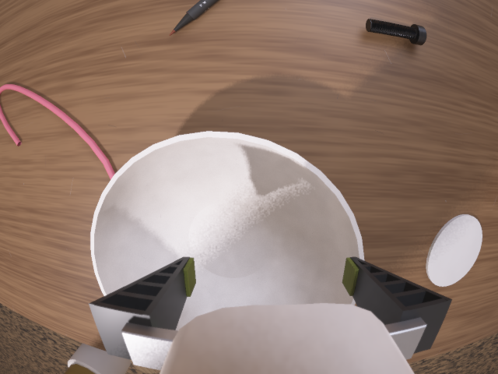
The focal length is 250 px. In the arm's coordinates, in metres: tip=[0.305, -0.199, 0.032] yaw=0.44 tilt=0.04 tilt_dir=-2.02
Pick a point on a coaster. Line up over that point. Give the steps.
Coaster: at (454, 250)
Spot straight below the gripper: (268, 228)
Gap right in the picture ≈ 0.202 m
Gap up in the picture ≈ -0.030 m
Picture right, in the arm's axes = (cos(yaw), sin(yaw)) = (cos(0.44), sin(0.44)) = (0.905, 0.426)
Picture up, in the arm's axes = (-sin(yaw), cos(yaw)) = (-0.426, 0.905)
Move = gap right × picture right + gap up × picture up = 0.202 × (0.905, 0.426) + (-0.030) × (-0.426, 0.905) = (0.196, 0.059) m
Target = tip + move = (0.305, -0.199) + (0.196, 0.059) = (0.501, -0.140) m
Length of the move = √(0.196² + 0.059²) = 0.205 m
Lined up already (within 0.02 m)? 0.205 ≥ 0.02, so no
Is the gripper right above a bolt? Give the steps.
Bolt: at (398, 30)
Spot straight below the gripper: (268, 228)
Gap right in the picture ≈ 0.106 m
Gap up in the picture ≈ 0.170 m
Picture right, in the arm's axes = (cos(yaw), sin(yaw)) = (cos(0.44), sin(0.44)) = (0.905, 0.426)
Picture up, in the arm's axes = (-sin(yaw), cos(yaw)) = (-0.426, 0.905)
Move = gap right × picture right + gap up × picture up = 0.106 × (0.905, 0.426) + 0.170 × (-0.426, 0.905) = (0.024, 0.199) m
Target = tip + move = (0.305, -0.199) + (0.024, 0.199) = (0.329, 0.000) m
Length of the move = √(0.024² + 0.199²) = 0.200 m
Lined up (within 0.02 m)? 0.200 ≥ 0.02, so no
